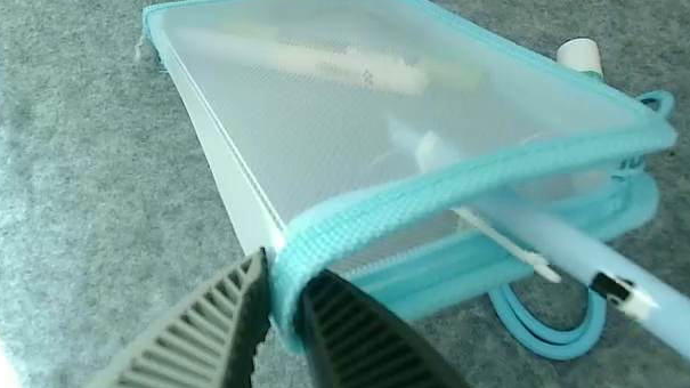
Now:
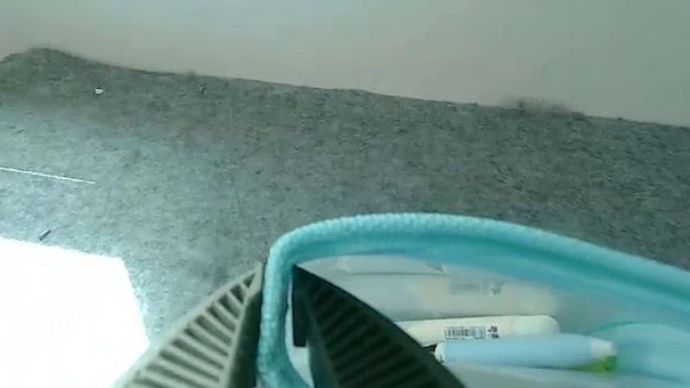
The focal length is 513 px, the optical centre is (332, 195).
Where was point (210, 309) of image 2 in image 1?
on the gripper
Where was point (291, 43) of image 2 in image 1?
out of view
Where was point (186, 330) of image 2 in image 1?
on the gripper
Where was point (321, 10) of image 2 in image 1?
out of view
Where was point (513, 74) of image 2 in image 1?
out of view
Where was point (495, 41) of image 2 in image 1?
out of view
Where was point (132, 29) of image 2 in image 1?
out of view
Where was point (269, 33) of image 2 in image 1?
out of view
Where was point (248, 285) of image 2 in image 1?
on the gripper
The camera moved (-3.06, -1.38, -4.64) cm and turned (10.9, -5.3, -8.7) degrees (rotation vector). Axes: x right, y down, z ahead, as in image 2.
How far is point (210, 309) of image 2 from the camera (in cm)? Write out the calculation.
Match in image 1: it moves with the camera, so can't triangulate
Depth: about 10.7 cm
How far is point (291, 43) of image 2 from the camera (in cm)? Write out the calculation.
Match in image 1: out of view, so can't triangulate
Depth: about 53.5 cm
